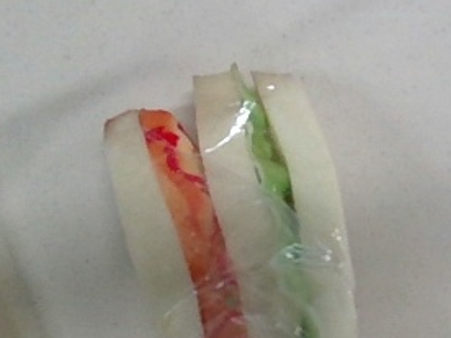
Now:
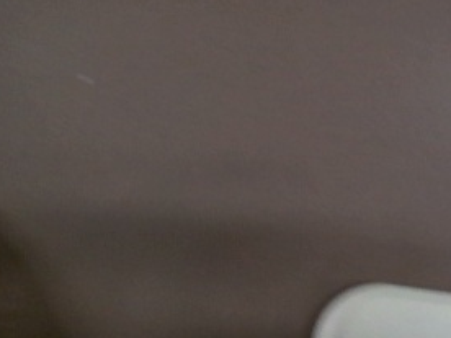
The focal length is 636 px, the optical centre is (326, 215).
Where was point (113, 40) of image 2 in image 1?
out of view
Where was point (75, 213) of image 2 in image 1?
out of view
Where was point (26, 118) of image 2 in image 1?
out of view
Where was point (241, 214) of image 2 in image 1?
out of view
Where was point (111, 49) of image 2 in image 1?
out of view
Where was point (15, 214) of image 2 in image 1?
out of view
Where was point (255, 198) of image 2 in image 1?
out of view
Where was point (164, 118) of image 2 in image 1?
out of view
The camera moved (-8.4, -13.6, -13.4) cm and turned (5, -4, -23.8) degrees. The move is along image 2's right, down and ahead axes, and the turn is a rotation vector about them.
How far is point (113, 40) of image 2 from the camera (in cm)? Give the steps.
Match in image 1: out of view, so can't triangulate
Depth ~ 32.9 cm
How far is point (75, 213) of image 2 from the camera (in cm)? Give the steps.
Match in image 1: out of view, so can't triangulate
Depth ~ 33.9 cm
